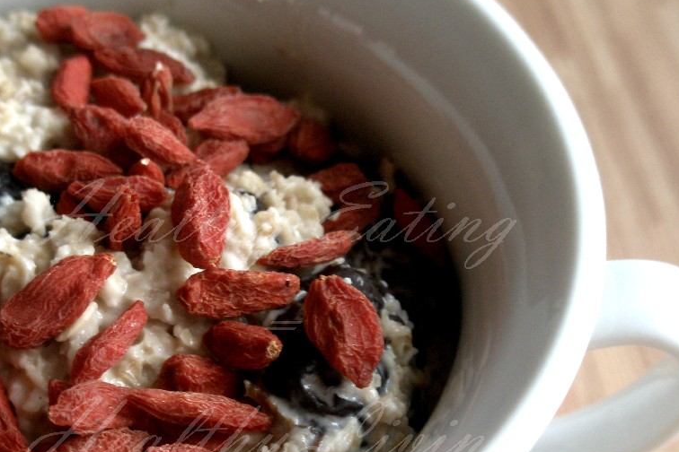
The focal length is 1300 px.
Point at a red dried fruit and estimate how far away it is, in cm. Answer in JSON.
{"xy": [199, 410], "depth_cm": 15.9}
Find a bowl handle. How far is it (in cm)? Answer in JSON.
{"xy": [650, 396], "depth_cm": 16.8}
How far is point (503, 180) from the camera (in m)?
0.17
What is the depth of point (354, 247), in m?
0.18
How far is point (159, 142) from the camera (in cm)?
17.9
